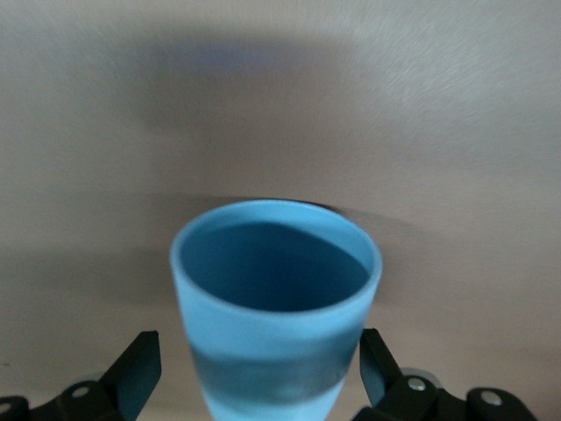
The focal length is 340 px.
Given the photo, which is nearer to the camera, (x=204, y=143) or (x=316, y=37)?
(x=316, y=37)

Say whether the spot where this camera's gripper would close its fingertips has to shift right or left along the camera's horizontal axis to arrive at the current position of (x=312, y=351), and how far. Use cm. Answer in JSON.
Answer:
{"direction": "right", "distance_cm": 2.1}

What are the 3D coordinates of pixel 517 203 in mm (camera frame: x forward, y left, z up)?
(153, -107, 4)

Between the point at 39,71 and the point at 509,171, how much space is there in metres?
0.208

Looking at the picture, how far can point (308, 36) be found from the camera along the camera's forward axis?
132 mm

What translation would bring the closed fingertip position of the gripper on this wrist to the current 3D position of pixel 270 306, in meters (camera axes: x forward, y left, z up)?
(0.016, -0.004, 0.010)

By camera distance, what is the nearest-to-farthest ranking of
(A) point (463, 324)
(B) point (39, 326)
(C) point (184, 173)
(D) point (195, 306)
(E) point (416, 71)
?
(D) point (195, 306), (E) point (416, 71), (C) point (184, 173), (A) point (463, 324), (B) point (39, 326)

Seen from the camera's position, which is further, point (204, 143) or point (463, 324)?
point (463, 324)

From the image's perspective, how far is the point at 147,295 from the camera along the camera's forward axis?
18.9 centimetres

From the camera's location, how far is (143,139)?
15.4 cm

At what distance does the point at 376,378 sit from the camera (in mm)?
122

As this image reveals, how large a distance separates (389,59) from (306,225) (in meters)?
0.079

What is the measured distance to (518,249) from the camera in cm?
16.2

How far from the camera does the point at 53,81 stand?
5.74 inches

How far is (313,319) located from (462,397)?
0.526 ft

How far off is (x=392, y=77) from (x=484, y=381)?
0.592 ft

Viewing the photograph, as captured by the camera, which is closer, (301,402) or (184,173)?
(301,402)

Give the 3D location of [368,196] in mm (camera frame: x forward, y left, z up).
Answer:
(157, -40, 7)

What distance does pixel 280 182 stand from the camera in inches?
6.18

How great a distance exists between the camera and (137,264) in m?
0.181

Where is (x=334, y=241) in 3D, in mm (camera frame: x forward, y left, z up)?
(160, -24, -14)

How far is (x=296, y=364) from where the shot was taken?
11.3cm

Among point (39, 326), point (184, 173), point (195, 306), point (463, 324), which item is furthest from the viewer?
point (39, 326)

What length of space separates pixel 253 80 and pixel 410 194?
3.37 inches

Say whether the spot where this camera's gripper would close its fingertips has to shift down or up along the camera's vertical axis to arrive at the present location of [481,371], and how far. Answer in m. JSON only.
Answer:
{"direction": "down", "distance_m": 0.032}

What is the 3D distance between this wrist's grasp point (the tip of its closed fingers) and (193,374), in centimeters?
7.8

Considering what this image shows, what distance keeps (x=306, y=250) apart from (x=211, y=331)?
0.067 meters
